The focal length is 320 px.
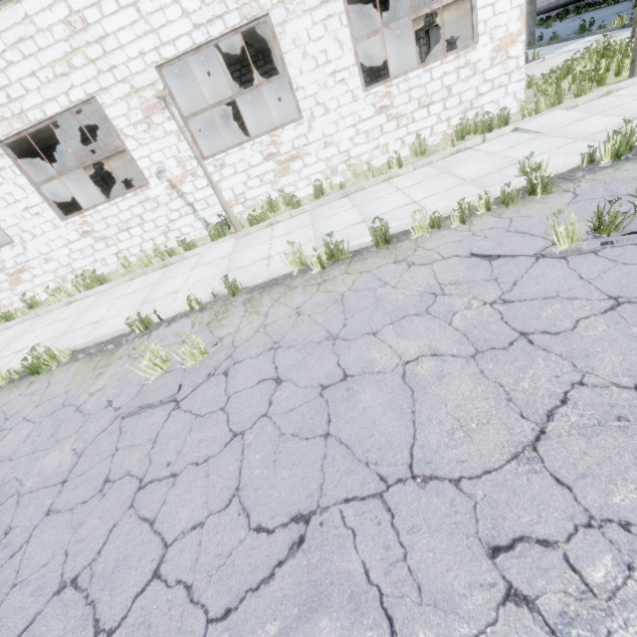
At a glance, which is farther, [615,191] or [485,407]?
[615,191]

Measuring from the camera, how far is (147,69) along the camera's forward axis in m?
7.39

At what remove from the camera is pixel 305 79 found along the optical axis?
25.4 ft

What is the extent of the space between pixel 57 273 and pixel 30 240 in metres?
1.10

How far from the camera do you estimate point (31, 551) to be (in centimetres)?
277

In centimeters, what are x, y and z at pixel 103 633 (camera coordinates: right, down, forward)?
(-140, 205, 207)

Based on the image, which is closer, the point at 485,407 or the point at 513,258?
the point at 485,407

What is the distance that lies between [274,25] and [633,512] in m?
9.74

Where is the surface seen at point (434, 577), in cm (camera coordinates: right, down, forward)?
(63, 141, 173)

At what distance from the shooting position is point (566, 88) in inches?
326

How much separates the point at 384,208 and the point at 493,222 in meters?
2.32

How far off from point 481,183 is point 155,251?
8.11m

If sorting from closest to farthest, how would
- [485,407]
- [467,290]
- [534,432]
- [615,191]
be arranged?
[534,432]
[485,407]
[467,290]
[615,191]

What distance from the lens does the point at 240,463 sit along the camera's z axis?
2.74 metres

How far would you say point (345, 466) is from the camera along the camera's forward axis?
7.86 feet

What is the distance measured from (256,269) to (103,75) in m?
6.18

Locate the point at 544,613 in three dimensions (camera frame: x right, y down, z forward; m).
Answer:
(1.06, 1.39, 1.50)

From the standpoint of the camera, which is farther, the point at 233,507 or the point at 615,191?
the point at 615,191

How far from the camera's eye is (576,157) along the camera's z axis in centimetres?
482

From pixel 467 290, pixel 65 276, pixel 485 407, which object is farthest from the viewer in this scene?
pixel 65 276

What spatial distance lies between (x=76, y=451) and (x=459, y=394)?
4149 millimetres

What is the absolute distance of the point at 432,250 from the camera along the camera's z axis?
174 inches

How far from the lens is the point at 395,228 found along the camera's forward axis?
5.20 meters
